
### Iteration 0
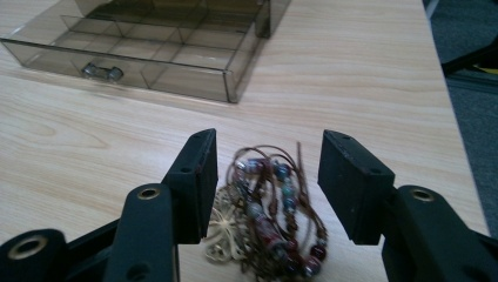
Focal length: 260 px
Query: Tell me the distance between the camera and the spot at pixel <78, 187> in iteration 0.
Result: 159 mm.

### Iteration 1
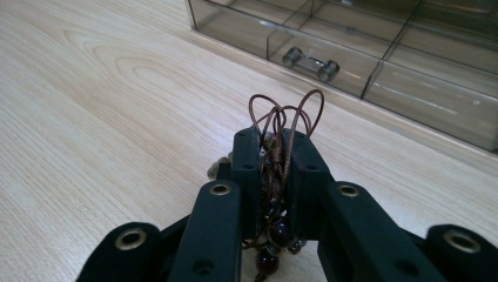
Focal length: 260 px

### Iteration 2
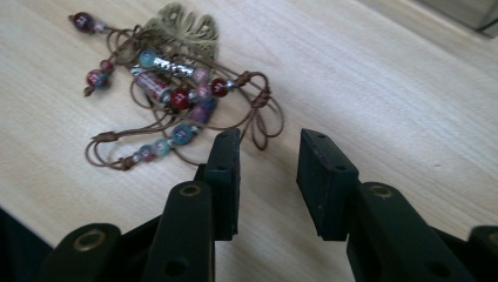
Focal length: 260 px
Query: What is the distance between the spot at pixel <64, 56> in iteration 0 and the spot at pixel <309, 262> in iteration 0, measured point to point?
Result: 244 mm.
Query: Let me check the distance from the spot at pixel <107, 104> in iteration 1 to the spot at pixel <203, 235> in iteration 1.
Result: 147 mm.

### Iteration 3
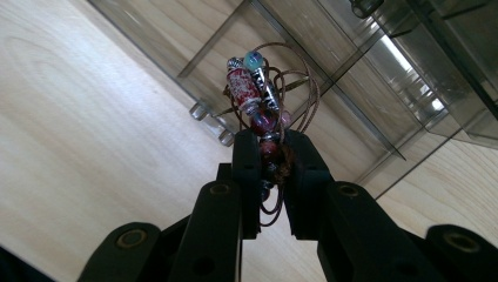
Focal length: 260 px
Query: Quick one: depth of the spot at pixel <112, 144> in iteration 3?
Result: 183 mm.
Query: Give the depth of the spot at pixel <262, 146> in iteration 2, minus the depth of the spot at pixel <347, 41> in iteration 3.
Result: -47 mm.
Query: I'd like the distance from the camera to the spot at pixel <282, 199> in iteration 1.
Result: 85 mm.
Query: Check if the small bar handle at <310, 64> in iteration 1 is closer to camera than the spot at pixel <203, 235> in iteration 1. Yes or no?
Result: No.
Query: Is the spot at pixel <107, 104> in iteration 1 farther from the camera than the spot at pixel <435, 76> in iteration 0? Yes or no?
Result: No.
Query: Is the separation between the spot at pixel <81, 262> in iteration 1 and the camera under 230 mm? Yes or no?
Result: Yes.
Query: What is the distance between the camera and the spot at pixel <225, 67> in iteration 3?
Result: 173 mm.
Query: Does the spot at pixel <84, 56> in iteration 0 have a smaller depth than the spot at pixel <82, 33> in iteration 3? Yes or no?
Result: No.
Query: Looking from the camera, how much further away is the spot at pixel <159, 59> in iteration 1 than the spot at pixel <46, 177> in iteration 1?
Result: 59 mm.
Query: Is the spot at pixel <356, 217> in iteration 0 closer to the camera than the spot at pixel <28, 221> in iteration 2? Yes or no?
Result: Yes.
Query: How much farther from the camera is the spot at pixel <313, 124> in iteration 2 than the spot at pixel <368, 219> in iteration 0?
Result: 44 mm.
